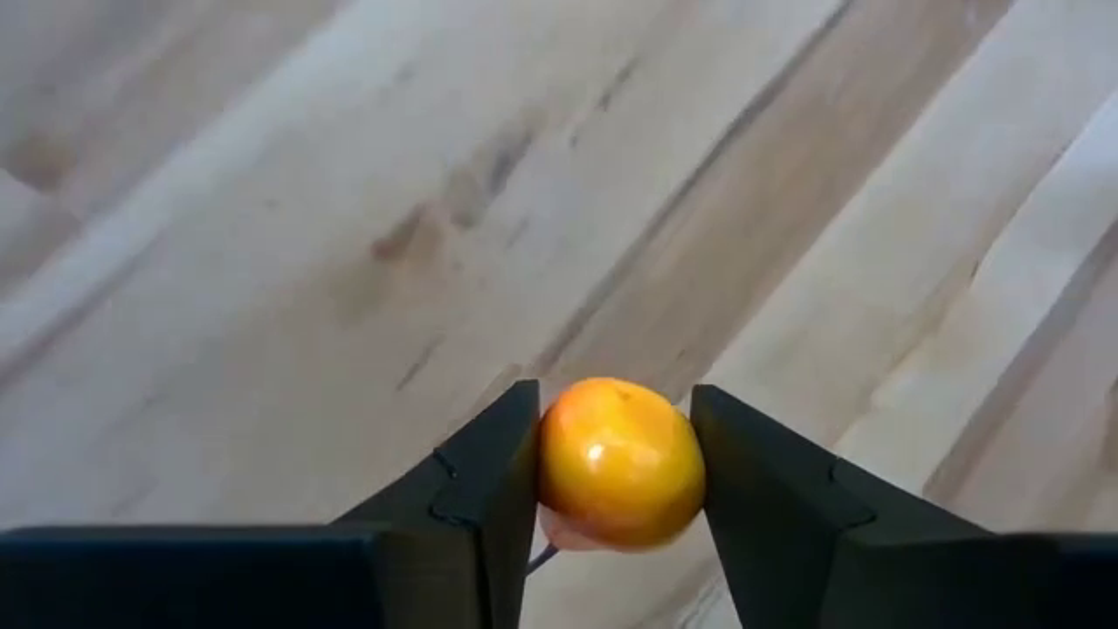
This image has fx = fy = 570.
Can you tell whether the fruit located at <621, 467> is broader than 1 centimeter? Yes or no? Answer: yes
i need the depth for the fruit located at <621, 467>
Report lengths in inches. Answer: Roughly 3.4 inches from the viewpoint.
